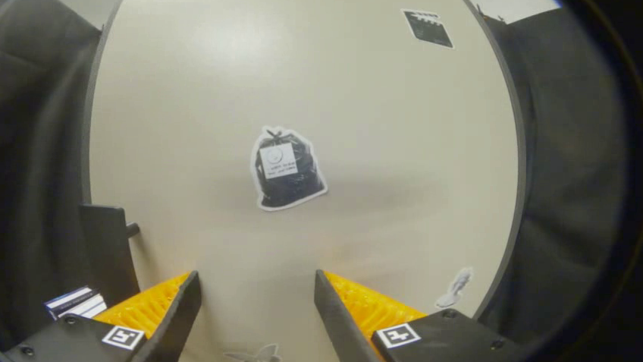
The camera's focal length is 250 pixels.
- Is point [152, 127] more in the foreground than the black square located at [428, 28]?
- Yes
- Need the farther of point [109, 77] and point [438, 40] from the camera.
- Point [438, 40], I'd say.
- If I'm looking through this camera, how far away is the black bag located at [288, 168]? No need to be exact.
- It's roughly 13 cm from the lens.
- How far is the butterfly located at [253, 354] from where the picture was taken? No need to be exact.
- Looks like 14 cm.
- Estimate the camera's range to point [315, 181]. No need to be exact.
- Roughly 13 cm.
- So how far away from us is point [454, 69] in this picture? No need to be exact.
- Around 15 cm.
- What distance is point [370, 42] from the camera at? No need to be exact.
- It's 14 cm away.
